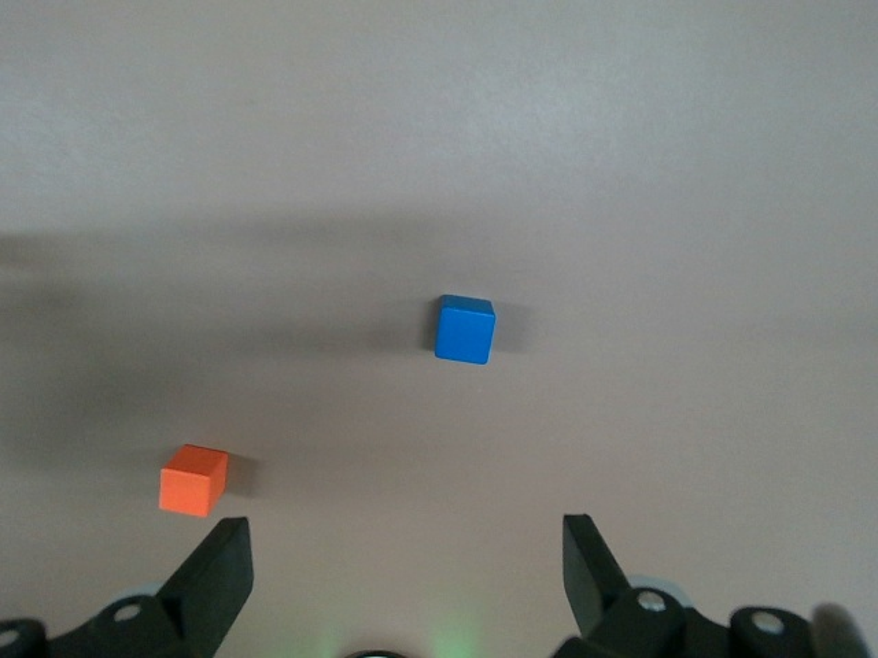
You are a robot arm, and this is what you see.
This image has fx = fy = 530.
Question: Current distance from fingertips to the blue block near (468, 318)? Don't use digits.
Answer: Thirty-three centimetres.

